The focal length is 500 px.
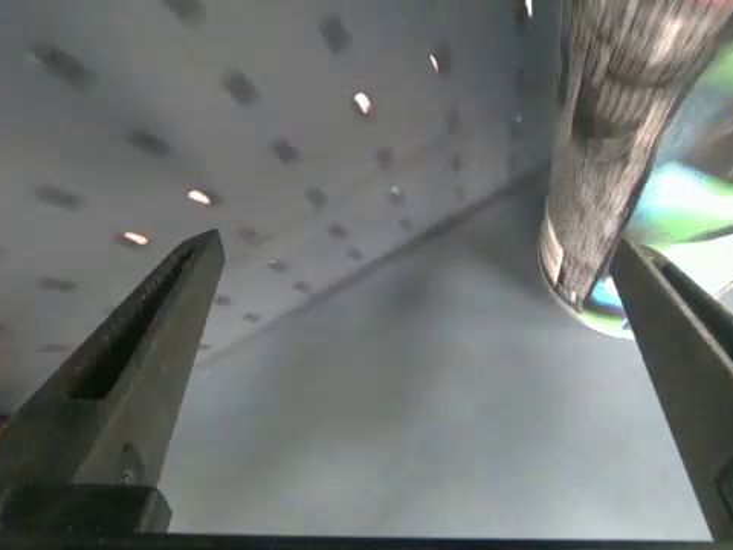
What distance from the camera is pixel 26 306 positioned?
14.6cm

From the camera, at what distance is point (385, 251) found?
21.8 centimetres

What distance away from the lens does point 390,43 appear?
0.129 m

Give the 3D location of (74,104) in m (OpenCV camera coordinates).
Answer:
(-0.060, -0.035, 0.105)

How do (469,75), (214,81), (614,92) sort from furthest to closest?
(469,75), (214,81), (614,92)

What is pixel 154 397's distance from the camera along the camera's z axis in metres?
0.092

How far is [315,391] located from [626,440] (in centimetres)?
12.1

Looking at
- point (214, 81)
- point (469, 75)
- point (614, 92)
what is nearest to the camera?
point (614, 92)

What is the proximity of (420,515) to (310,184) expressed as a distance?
0.414ft

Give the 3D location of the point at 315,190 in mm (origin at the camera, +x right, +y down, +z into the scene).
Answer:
(-16, -27, 163)

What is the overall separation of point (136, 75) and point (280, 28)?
1.27 inches

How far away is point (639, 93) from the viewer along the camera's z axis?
8.6 centimetres

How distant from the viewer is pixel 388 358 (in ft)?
0.685

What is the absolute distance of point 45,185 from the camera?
11.7cm

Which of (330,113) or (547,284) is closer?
(330,113)

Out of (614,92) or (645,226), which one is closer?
(614,92)

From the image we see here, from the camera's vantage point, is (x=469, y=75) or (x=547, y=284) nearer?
(x=469, y=75)

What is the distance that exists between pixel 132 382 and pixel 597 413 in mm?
165

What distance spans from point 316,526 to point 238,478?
3.8cm

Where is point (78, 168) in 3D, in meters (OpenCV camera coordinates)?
(-0.067, -0.025, 0.117)

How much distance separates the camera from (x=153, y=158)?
0.409ft

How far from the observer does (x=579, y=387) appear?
189 mm

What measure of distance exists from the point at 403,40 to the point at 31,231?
10.6 cm
